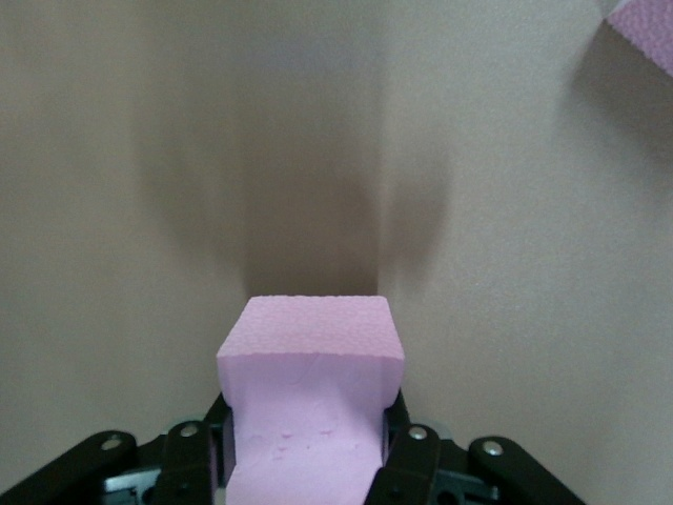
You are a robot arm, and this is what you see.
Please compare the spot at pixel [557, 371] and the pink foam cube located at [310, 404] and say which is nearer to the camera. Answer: That would be the pink foam cube located at [310, 404].
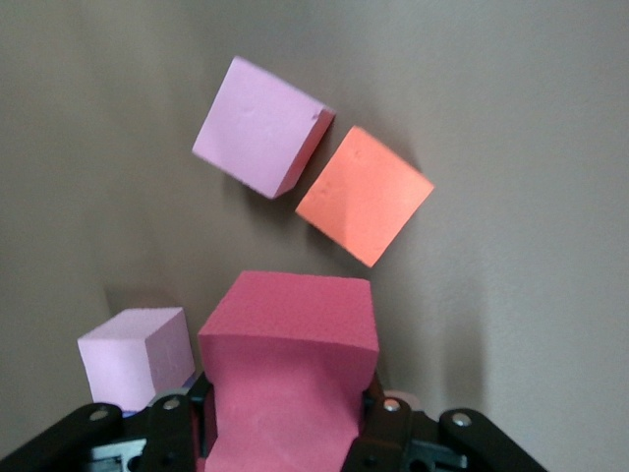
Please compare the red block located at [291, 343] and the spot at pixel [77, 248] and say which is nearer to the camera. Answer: That would be the red block located at [291, 343].
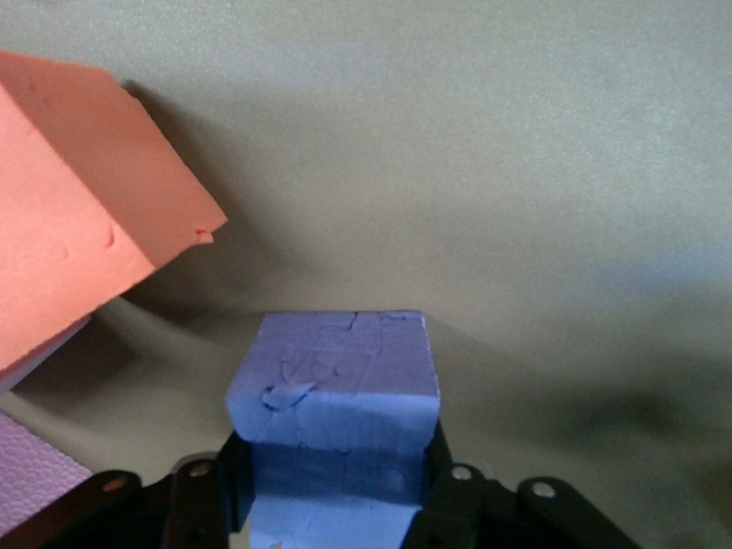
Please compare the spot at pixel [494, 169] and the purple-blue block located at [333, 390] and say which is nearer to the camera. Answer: That would be the purple-blue block located at [333, 390].
